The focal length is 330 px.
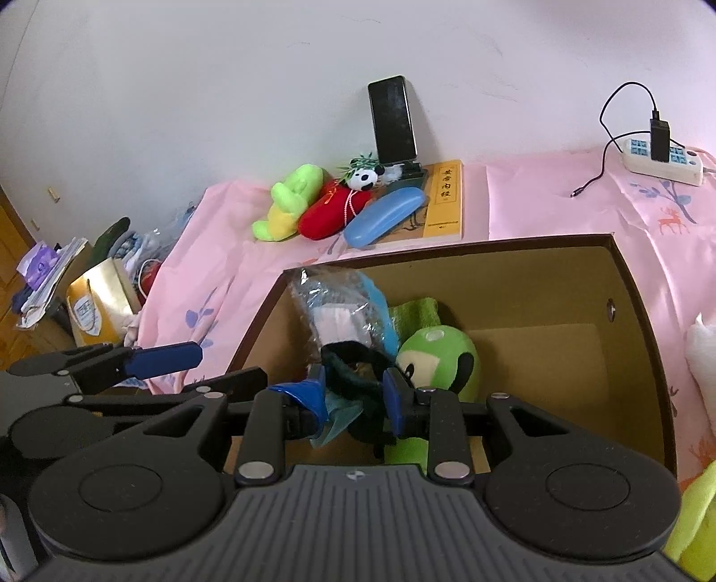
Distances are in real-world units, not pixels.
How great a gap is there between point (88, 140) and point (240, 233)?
76.6 centimetres

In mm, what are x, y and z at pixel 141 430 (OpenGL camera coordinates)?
(-50, -32, -61)

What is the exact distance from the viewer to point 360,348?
269 mm

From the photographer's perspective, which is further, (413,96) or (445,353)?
(413,96)

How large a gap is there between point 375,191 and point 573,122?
0.411 meters

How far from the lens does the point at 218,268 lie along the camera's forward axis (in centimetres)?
63.2

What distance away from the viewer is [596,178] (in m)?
0.421

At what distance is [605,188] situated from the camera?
1.309 ft

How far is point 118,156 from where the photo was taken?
0.790 metres

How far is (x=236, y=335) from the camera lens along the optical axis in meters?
0.482

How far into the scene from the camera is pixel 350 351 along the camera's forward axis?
268mm

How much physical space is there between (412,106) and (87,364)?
2.010 ft

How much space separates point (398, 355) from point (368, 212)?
0.295 meters

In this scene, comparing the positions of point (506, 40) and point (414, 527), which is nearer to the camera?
point (414, 527)

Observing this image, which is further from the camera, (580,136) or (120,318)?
(120,318)

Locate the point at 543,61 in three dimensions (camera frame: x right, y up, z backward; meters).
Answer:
(0.318, 0.395, -0.400)

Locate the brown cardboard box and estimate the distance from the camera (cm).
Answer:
(632, 328), 17.4 cm

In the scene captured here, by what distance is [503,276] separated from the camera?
27.2 centimetres
